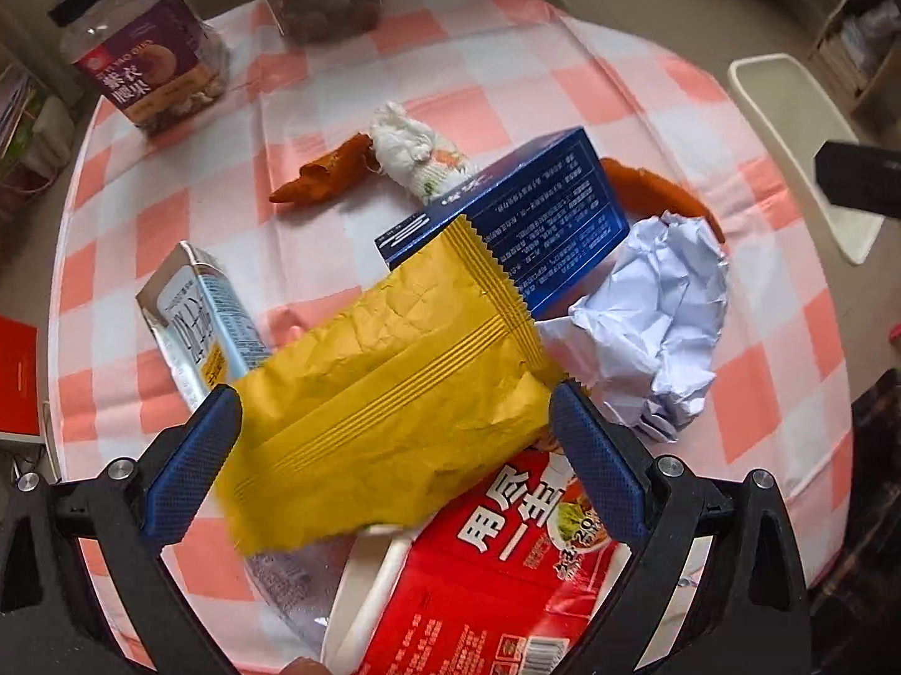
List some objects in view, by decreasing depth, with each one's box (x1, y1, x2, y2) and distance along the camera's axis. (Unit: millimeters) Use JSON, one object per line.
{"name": "crumpled white tissue", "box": [369, 102, 479, 204], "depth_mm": 192}
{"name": "blue box", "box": [376, 128, 628, 318], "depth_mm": 144}
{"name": "crumpled white paper", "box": [536, 212, 728, 442], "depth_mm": 115}

